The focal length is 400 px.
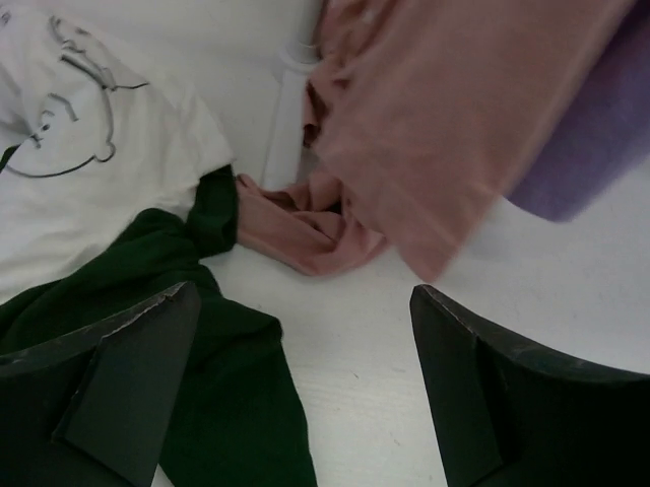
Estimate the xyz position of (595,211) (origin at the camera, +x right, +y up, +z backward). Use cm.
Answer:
(33.4, 4.3, -47.3)

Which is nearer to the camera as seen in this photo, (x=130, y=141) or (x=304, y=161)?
(x=130, y=141)

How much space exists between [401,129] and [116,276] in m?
0.202

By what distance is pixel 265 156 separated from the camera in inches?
15.40

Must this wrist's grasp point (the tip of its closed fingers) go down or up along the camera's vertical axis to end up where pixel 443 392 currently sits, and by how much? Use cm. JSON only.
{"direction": "down", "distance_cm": 2.4}

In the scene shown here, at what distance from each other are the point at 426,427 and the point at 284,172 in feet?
0.808

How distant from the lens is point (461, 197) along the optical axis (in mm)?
193

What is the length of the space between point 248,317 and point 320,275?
3.19 inches

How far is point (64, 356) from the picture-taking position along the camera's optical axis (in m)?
0.079

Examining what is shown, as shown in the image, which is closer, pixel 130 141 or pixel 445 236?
pixel 445 236

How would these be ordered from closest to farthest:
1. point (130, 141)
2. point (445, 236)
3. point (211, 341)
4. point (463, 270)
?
point (445, 236) → point (211, 341) → point (130, 141) → point (463, 270)

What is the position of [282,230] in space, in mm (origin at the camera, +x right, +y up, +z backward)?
(-29, 14, -335)

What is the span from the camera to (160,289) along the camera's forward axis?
0.885ft

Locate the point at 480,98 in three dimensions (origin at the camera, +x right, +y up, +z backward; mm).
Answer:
(71, 65, -173)

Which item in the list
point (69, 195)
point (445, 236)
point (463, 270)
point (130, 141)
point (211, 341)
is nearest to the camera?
point (445, 236)

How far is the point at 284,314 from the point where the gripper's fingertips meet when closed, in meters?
0.178

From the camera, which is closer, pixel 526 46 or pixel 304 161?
pixel 526 46

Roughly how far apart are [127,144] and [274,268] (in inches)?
6.12

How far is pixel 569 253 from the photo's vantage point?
0.432m

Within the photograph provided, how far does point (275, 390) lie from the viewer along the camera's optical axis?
0.281 m

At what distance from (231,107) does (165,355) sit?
1.123 feet

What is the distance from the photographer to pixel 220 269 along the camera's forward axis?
0.329m

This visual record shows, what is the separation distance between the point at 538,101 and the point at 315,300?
0.225 meters

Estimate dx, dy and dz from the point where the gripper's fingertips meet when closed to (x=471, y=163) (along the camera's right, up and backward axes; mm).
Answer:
(77, 56, -35)

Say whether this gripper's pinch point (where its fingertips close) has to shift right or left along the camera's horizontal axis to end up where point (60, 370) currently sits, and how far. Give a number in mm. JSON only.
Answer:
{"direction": "left", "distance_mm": 42}

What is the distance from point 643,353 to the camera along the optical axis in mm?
394

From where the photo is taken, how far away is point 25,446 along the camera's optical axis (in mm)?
66
